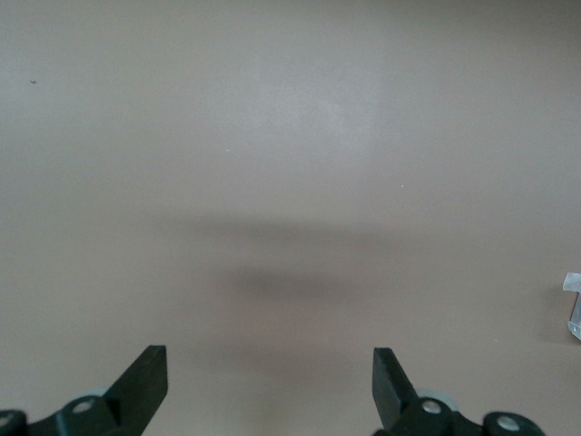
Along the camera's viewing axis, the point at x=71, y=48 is 521 millimeters out.
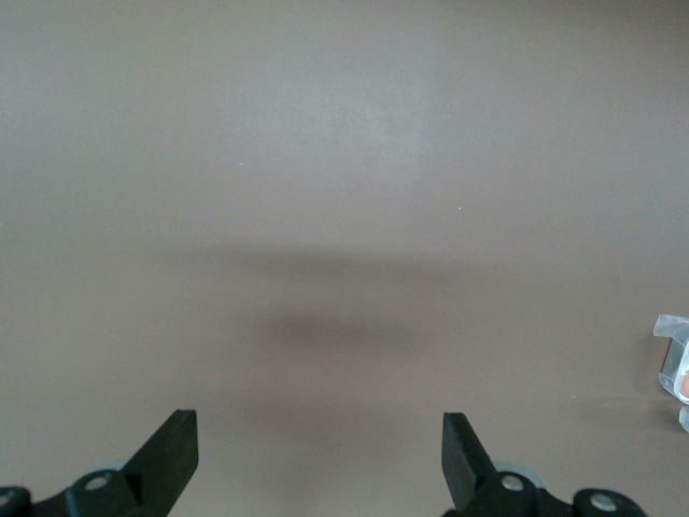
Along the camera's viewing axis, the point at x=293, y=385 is 570 millimeters out.
